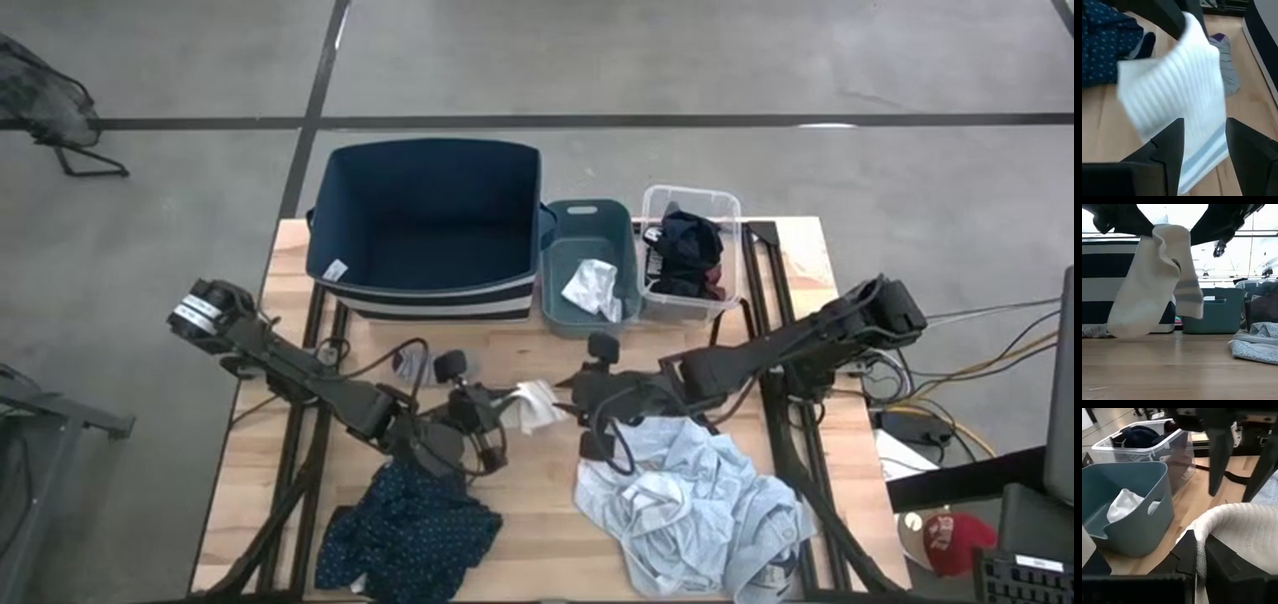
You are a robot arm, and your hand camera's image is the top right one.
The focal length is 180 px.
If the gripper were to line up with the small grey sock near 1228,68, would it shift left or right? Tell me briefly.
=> Right!
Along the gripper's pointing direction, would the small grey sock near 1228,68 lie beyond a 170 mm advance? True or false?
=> true
